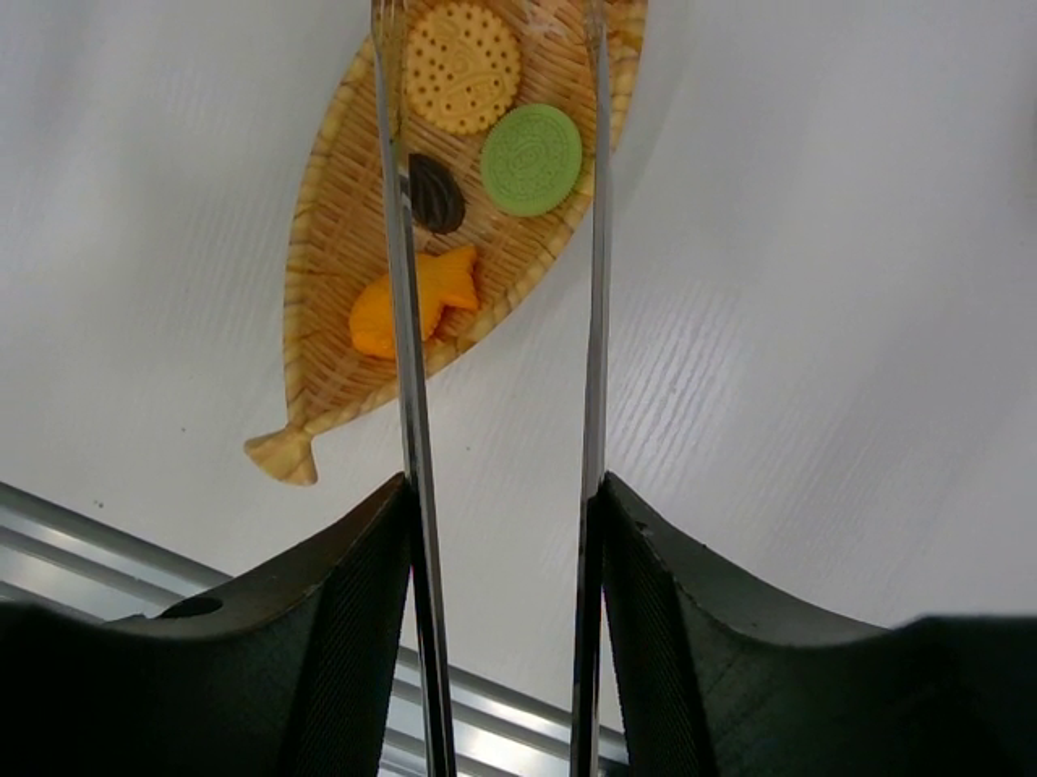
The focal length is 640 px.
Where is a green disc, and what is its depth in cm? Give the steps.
Pixel: (530, 152)
Endpoints: (531, 106), (531, 216)
Span in pixels = 216 - 106 = 110 px
Real span ≈ 4.3 cm
Distance = focal length * real span / span in pixels = 640 * 4.3 / 110 = 25.0 cm
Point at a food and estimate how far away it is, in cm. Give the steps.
Pixel: (462, 52)
Endpoints: (408, 65), (521, 70)
Span in pixels = sqrt((521 - 408)^2 + (70 - 65)^2) = 113 px
Real span ≈ 4.4 cm
Distance = focal length * real span / span in pixels = 640 * 4.4 / 113 = 24.9 cm
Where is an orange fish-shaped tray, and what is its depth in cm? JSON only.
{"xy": [336, 250], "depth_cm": 26.6}
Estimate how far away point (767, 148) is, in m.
0.274
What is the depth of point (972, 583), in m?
0.318
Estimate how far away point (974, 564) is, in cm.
31.5
